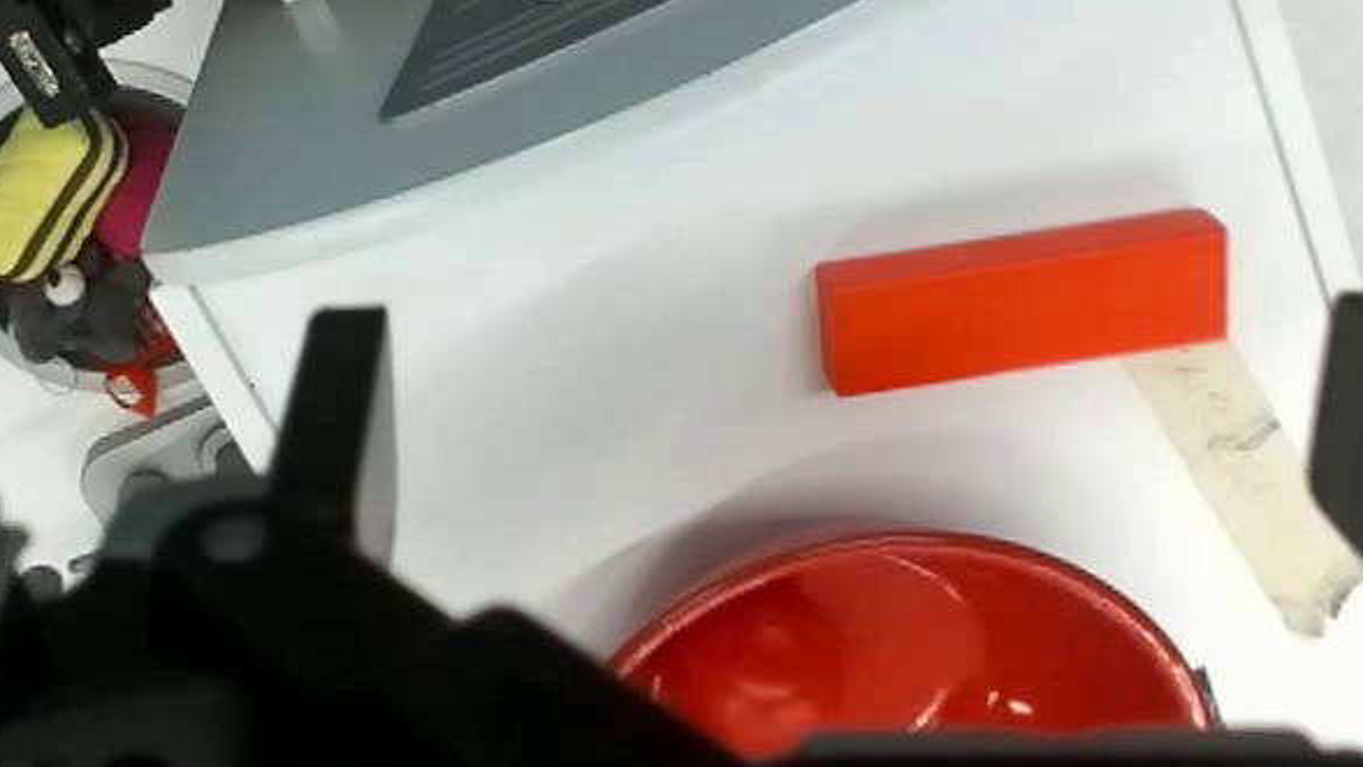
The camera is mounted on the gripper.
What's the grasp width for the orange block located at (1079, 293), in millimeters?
31 millimeters
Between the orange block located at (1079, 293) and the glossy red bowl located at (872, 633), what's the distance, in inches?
3.9 inches
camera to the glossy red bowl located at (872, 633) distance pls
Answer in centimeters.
41.5 centimeters
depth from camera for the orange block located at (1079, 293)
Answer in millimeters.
389 millimeters
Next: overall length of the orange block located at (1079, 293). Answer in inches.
3.7 inches
